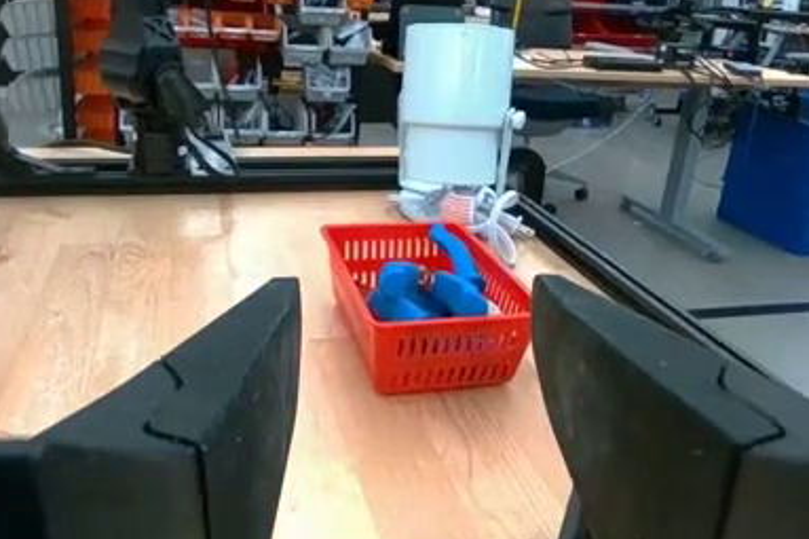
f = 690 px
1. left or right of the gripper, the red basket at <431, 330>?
Right, I think.
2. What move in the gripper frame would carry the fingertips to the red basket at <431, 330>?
The gripper should go 3.5 cm right, 16.2 cm down and 24.6 cm forward.
